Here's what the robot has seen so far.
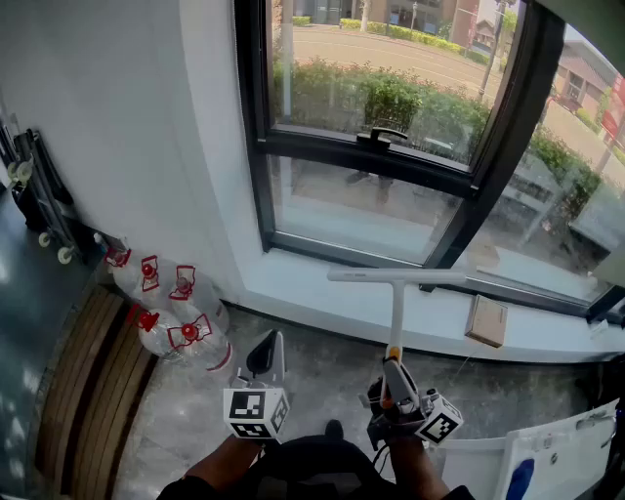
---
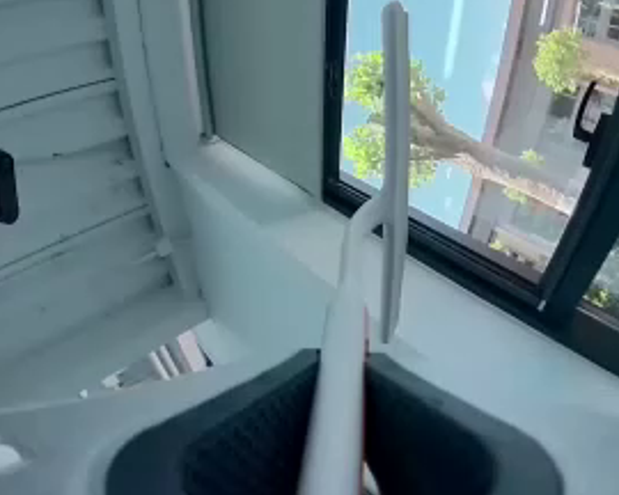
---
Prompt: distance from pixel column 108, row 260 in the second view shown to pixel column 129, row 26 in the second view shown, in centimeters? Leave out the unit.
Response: 122.7

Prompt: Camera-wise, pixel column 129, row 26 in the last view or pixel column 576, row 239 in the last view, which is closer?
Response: pixel column 576, row 239 in the last view

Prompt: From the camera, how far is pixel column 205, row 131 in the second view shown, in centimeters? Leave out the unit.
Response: 151.2

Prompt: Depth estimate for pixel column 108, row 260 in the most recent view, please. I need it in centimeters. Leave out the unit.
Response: 184.8

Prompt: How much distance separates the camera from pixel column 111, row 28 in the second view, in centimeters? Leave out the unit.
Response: 117.8

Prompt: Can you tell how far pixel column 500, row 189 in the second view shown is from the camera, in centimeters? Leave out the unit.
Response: 73.8

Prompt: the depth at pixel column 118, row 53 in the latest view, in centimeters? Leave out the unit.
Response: 123.7

